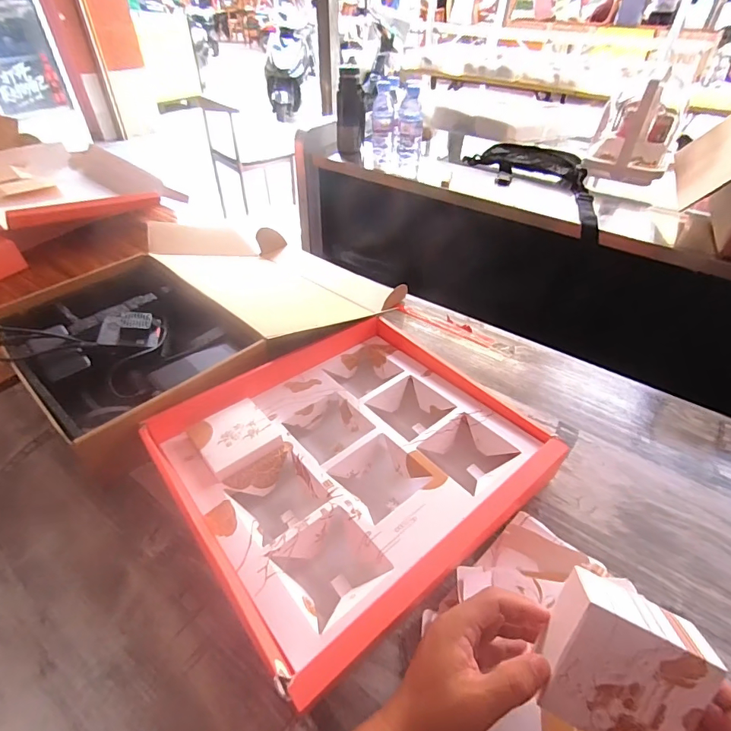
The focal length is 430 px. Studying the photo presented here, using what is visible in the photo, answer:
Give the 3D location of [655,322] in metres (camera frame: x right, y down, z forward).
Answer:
(0.766, -0.113, 1.141)

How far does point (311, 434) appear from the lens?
58.8cm

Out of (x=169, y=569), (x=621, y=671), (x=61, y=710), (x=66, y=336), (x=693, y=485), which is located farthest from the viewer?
(x=66, y=336)

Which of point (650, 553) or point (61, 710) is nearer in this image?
point (61, 710)

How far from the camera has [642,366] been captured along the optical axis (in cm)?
121.2

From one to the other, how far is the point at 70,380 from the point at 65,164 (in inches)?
39.41

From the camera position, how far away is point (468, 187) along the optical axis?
3.522ft

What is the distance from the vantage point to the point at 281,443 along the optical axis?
0.52 meters

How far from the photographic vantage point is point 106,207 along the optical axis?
1.04m

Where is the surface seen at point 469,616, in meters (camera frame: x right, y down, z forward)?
(0.079, 0.190, 0.327)

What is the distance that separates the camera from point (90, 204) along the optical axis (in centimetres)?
100.9

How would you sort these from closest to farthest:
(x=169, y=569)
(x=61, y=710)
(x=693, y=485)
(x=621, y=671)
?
(x=621, y=671)
(x=61, y=710)
(x=169, y=569)
(x=693, y=485)

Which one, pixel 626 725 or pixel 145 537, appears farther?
pixel 145 537

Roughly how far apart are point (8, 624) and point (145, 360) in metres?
0.33

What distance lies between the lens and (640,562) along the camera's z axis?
46.1cm

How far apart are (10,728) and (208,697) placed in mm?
160

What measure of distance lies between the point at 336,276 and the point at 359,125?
57.9 centimetres

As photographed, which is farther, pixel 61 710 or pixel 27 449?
pixel 27 449

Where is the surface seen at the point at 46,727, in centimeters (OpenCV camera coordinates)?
(-26.2, 29.8, 35.5)

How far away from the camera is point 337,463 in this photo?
511 millimetres

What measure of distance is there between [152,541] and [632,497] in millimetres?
558

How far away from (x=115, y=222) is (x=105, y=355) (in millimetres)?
613

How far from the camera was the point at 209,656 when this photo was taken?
39.5cm
